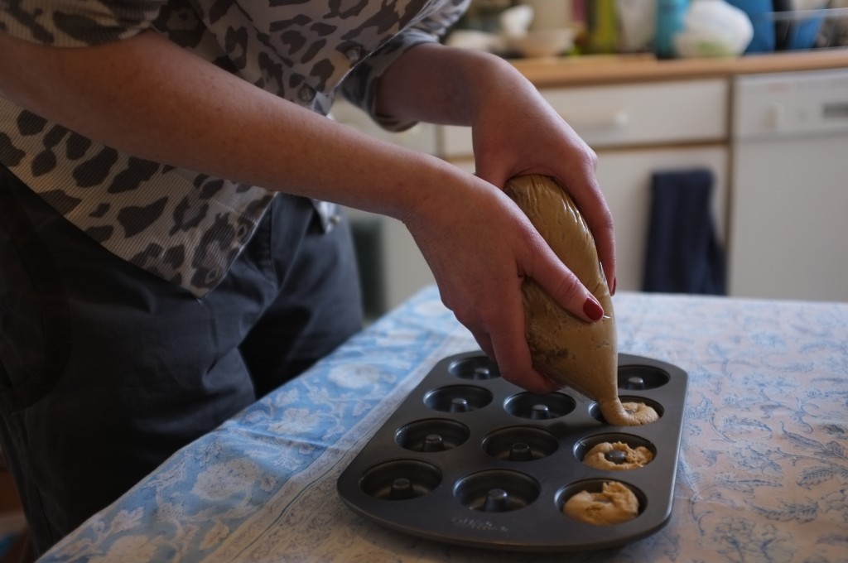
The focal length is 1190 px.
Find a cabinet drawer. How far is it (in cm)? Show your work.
Location: (630, 113)
Endpoints: (439, 132), (727, 106)
Size in pixels = sqrt((727 - 439)**2 + (132 - 106)**2) = 289 px
Physical size ~ 77.6 cm
Distance from the camera = focal length * physical size / size in pixels = 1190 * 77.6 / 289 = 319.5 cm
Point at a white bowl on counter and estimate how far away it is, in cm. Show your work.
Location: (542, 42)
Endpoints: (507, 45), (573, 39)
Size in pixels = sqrt((573 - 507)**2 + (45 - 39)**2) = 66 px
Physical size ~ 19.3 cm
Distance from the camera = focal length * physical size / size in pixels = 1190 * 19.3 / 66 = 348.0 cm
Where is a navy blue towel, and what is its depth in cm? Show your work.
Location: (682, 236)
Endpoints: (679, 170), (686, 292)
Size in pixels = sqrt((686 - 679)**2 + (292 - 170)**2) = 122 px
Physical size ~ 33.7 cm
Distance from the camera = focal length * physical size / size in pixels = 1190 * 33.7 / 122 = 328.7 cm
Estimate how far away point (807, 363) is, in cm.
189.6
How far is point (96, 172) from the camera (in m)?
1.738
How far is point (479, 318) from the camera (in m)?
1.664
